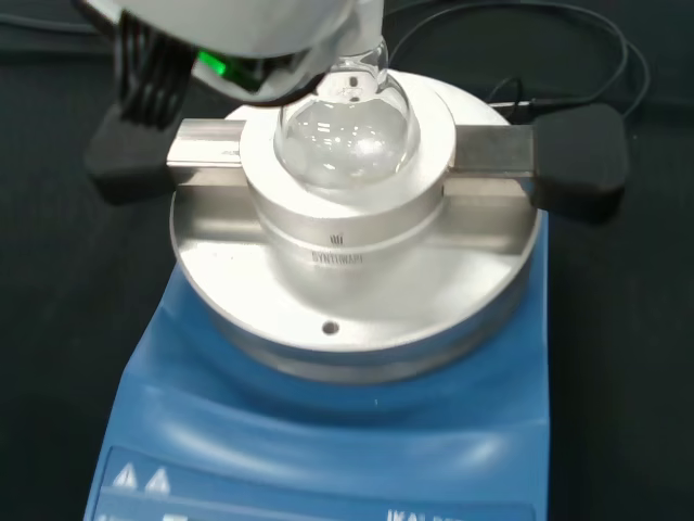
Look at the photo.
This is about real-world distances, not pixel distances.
the point at 515,250 → the point at 243,436 length: 0.126 meters
camera-nearest of the point at 515,250 and the point at 631,203: the point at 515,250
3D dist the point at 509,186 to the point at 128,477: 0.177 meters
